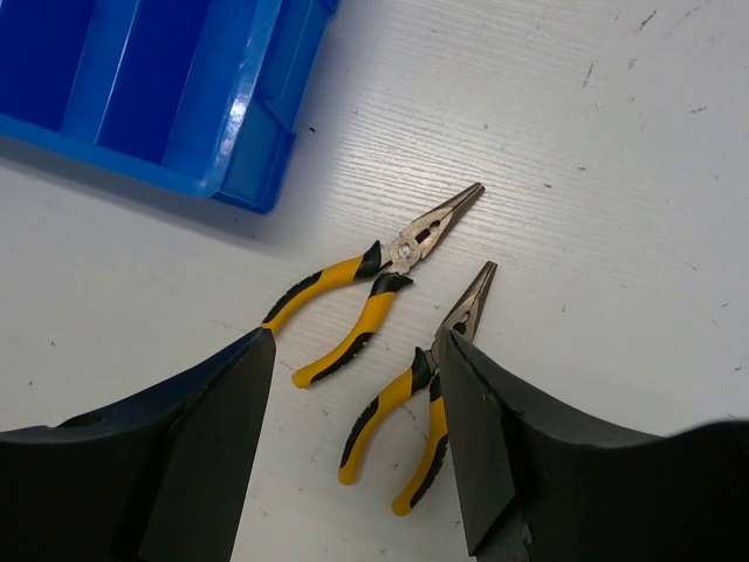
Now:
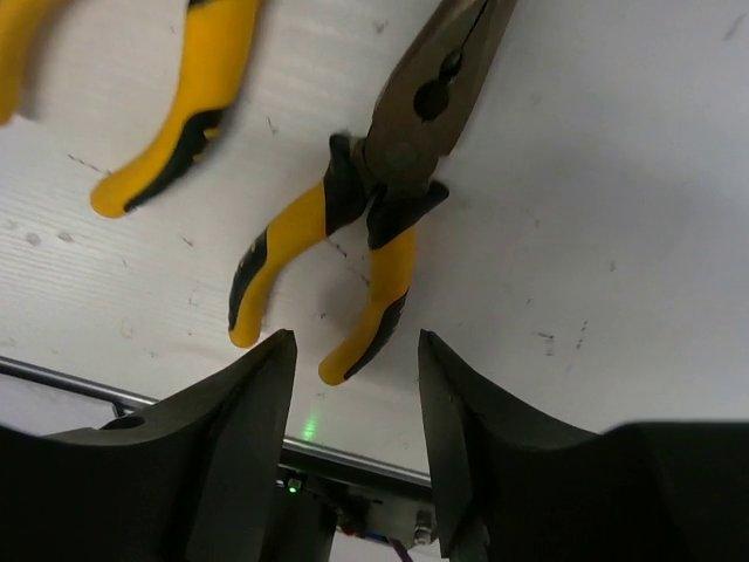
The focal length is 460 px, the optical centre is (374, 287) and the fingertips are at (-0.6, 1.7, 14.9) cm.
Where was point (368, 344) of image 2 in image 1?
[427, 470]
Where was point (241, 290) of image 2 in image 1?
[358, 433]
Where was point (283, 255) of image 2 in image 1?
[387, 407]
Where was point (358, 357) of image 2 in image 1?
[420, 483]
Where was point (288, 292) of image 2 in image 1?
[376, 449]
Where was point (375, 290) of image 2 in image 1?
[432, 431]
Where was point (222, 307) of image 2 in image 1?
[333, 460]
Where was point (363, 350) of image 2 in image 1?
[424, 476]
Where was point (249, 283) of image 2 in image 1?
[364, 427]
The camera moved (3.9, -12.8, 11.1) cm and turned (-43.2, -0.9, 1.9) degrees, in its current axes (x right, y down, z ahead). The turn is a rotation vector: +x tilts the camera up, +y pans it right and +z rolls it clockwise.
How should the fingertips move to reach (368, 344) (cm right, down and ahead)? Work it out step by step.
Same point in image 1: (427, 470)
Lens distortion: small
Without the rotation = (427, 470) rotated by (43.2, 0.9, -1.9) degrees = (435, 104)
Parallax in y = 104 - 344 = -240 px
Pixels from centre = 104 - 287 = -183 px
Depth = (focal length * move down - pixels from centre * move ahead) / parallax = (460 * (-12.8) - (-183) * 11.1) / (-240) = (-5888 - (-2031.3)) / (-240) = -3856.7 / (-240) = 16.1 cm
Right of the camera = (x - centre x) * depth / focal length = (368 - 374) * 16.1 / 460 = -0.2 cm
Down from the camera = (y - centre y) * depth / focal length = (344 - 287) * 16.1 / 460 = 2.0 cm
Offset = (right, down, depth) - fingertips = (-0.2, 2.0, 16.1) - (-0.6, 1.7, 14.9) = (0.4, 0.3, 1.2) cm
Between the fingers? maybe
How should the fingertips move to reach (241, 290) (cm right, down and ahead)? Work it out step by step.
Same point in image 1: (358, 433)
Lens distortion: small
Without the rotation = (358, 433) rotated by (43.2, 0.9, -1.9) degrees = (364, 67)
Parallax in y = 67 - 290 = -223 px
Pixels from centre = 67 - 287 = -220 px
Depth = (focal length * move down - pixels from centre * move ahead) / parallax = (460 * (-12.8) - (-220) * 11.1) / (-223) = (-5888 - (-2442)) / (-223) = -3446 / (-223) = 15.5 cm
Right of the camera = (x - centre x) * depth / focal length = (241 - 374) * 15.5 / 460 = -4.5 cm
Down from the camera = (y - centre y) * depth / focal length = (290 - 287) * 15.5 / 460 = 0.1 cm
Offset = (right, down, depth) - fingertips = (-4.5, 0.1, 15.5) - (-0.6, 1.7, 14.9) = (-3.9, -1.6, 0.6) cm
Between the fingers? no
